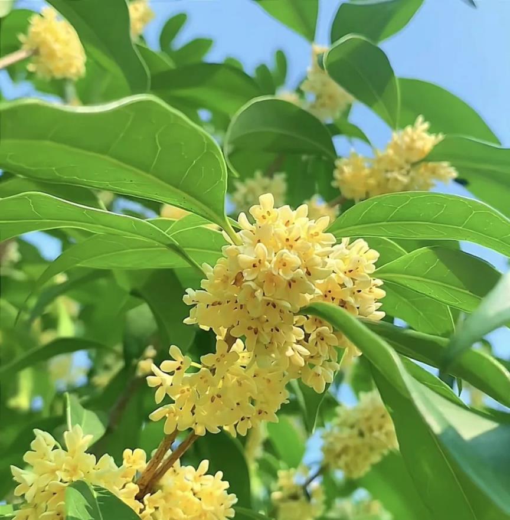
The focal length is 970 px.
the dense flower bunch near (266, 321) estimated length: 3 inches
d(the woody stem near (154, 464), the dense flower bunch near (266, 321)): 2 inches
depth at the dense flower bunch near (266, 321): 11 inches
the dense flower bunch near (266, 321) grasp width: 2 inches
